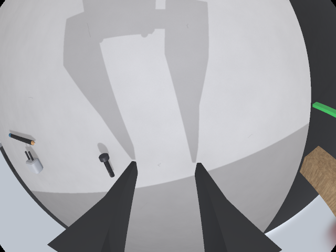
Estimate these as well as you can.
**How much left-right adjustment before the fingers are lined up with the pencil seen at (25, 140)? Roughly is fine.**
left: 249 millimetres

**Does the hand have to go higher or lower in its camera image to point at the pencil seen at (25, 140)?**
up

**Along the approach direction, how far is the pencil seen at (25, 140) past the fingertips? Roughly is fine.**
6 millimetres

